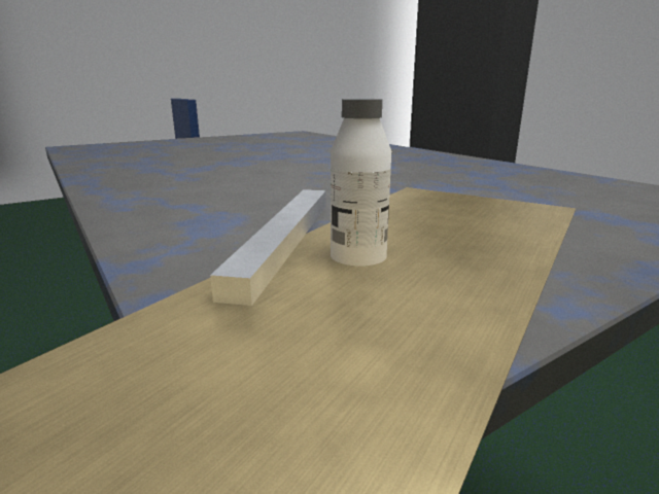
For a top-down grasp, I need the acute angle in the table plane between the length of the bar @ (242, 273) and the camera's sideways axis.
79 deg

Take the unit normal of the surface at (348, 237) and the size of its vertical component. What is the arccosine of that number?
90 deg

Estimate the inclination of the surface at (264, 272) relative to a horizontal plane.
89 deg

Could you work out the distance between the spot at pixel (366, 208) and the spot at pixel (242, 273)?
10.5 cm

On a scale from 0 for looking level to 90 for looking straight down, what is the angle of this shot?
20 deg

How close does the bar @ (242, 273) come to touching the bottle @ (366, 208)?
3.3 cm

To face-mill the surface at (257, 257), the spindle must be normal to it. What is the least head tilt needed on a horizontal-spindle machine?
89 deg

